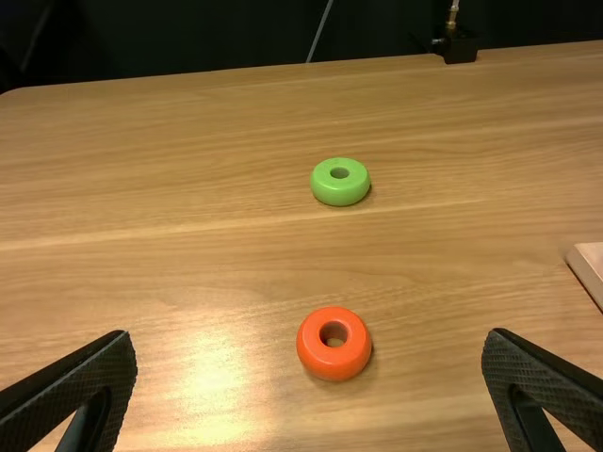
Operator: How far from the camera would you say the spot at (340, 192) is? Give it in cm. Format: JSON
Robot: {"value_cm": 30.8}
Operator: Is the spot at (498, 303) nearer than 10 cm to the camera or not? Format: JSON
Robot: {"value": false}
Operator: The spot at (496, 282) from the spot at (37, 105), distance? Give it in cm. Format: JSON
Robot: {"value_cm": 59.6}
